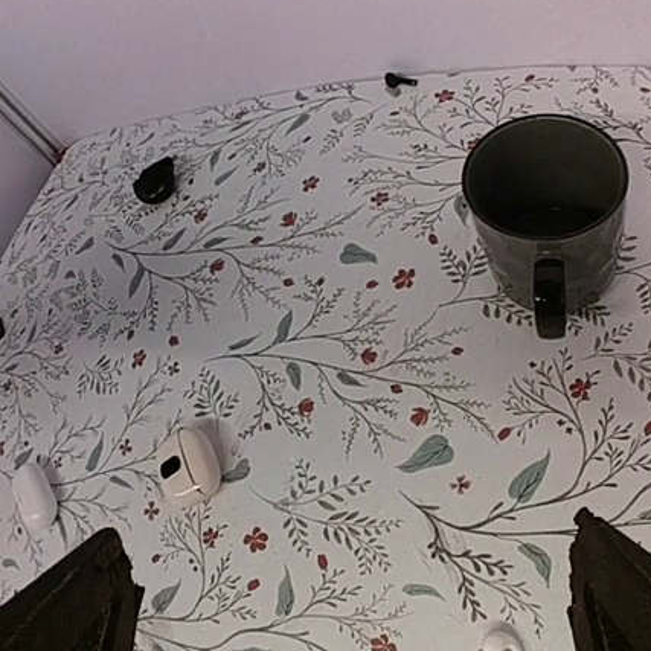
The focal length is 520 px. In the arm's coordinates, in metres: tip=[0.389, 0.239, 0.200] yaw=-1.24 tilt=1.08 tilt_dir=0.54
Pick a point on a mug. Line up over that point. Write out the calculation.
Mug: at (546, 176)
Where the gripper would land: (483, 578)
Error right in the image ≈ 0.081 m
Error up in the image ≈ 0.213 m
Image right, in the arm's axes = (cos(yaw), sin(yaw)) = (cos(-1.24), sin(-1.24)) = (0.325, -0.946)
Image up, in the arm's axes = (-sin(yaw), cos(yaw)) = (0.946, 0.325)
Move = error right × image right + error up × image up = 0.081 × (0.325, -0.946) + 0.213 × (0.946, 0.325) = (0.228, -0.007) m
Goal = tip + move = (0.389, 0.239) + (0.228, -0.007) = (0.617, 0.232) m
Length of the move = √(0.228² + (-0.007)²) = 0.228 m
Lined up already (within 0.02 m)? 0.228 ≥ 0.02, so no
